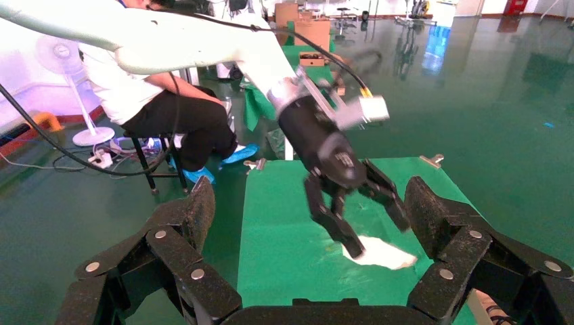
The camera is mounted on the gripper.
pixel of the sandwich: not visible
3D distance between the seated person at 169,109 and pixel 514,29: 3.41 m
